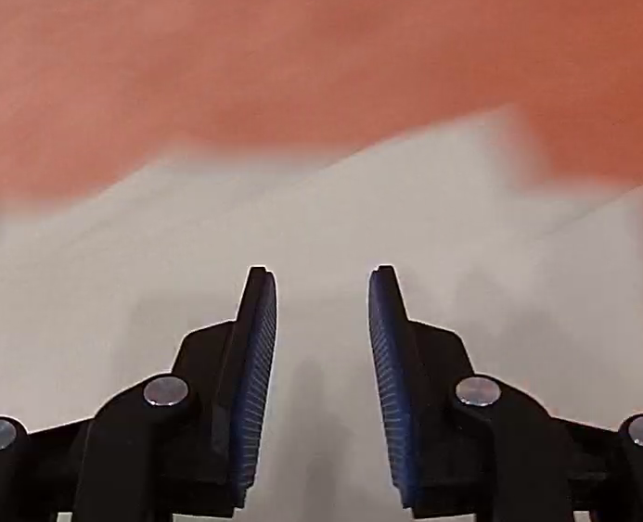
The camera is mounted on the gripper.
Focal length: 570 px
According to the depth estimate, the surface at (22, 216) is 30.1 cm from the camera.
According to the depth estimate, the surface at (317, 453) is 19.4 cm from the camera.
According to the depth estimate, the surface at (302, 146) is 26.8 cm from the camera.
